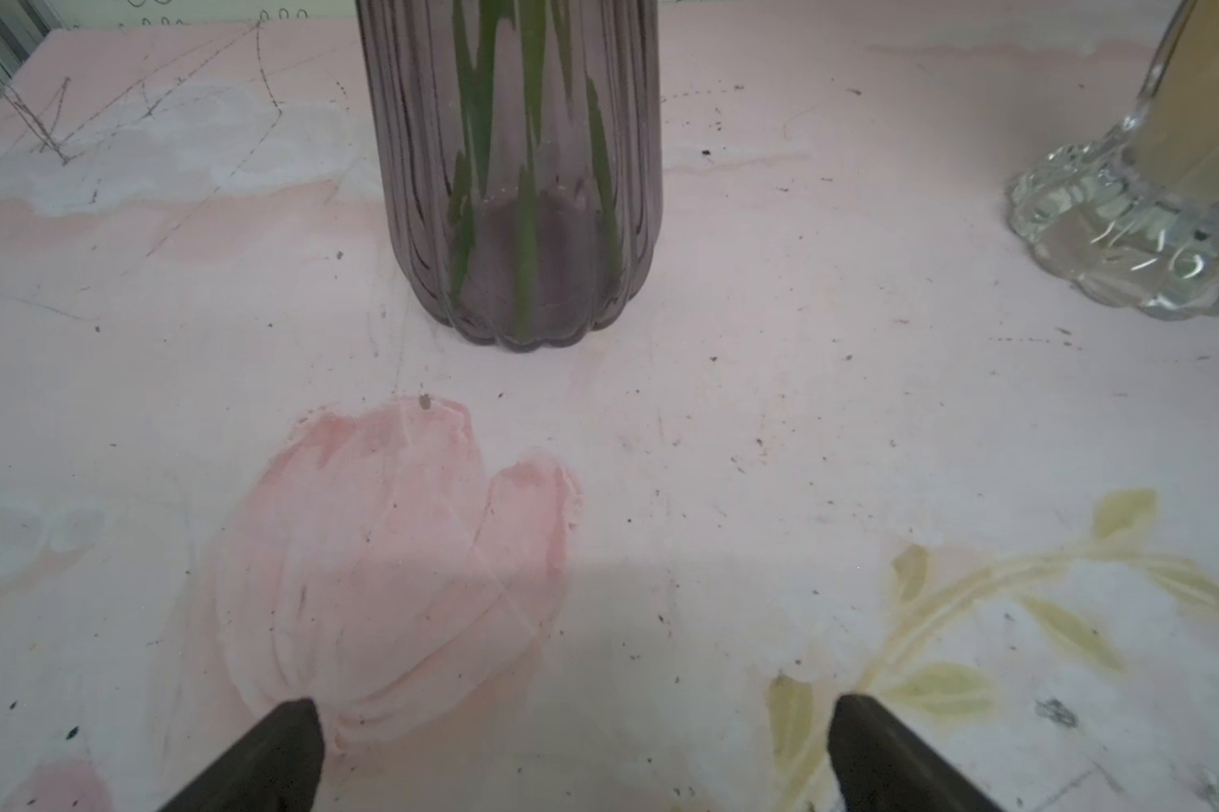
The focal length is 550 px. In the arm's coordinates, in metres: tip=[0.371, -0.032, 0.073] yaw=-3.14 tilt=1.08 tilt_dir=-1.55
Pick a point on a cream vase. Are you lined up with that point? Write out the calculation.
Cream vase: pixel (1170, 161)
Going straight down, the gripper lands at: (585, 763)
Gap right in the image ≈ 0.213 m
Gap up in the image ≈ 0.169 m
Image right, in the arm's axes = (cos(yaw), sin(yaw)) = (cos(-3.14), sin(-3.14)) = (-1.000, -0.002)
Image up, in the arm's axes = (-sin(yaw), cos(yaw)) = (0.002, -1.000)
Move = gap right × image right + gap up × image up = 0.213 × (-1.000, -0.002) + 0.169 × (0.002, -1.000) = (-0.213, -0.169) m
Target = tip + move = (0.371, -0.032) + (-0.213, -0.169) = (0.158, -0.201) m
Distance to move = √((-0.213)² + (-0.169)²) = 0.272 m
Lined up (within 0.02 m)? 0.272 ≥ 0.02, so no
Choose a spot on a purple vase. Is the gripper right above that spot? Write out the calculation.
Purple vase: pixel (521, 161)
Going straight down, the gripper lands at: (585, 763)
Gap right in the image ≈ -0.013 m
Gap up in the image ≈ 0.126 m
Image right, in the arm's axes = (cos(yaw), sin(yaw)) = (cos(-3.14), sin(-3.14)) = (-1.000, -0.002)
Image up, in the arm's axes = (-sin(yaw), cos(yaw)) = (0.002, -1.000)
Move = gap right × image right + gap up × image up = -0.013 × (-1.000, -0.002) + 0.126 × (0.002, -1.000) = (0.013, -0.126) m
Target = tip + move = (0.371, -0.032) + (0.013, -0.126) = (0.384, -0.158) m
Distance to move = √(0.013² + (-0.126)²) = 0.127 m
Lined up (within 0.02 m)? 0.127 ≥ 0.02, so no
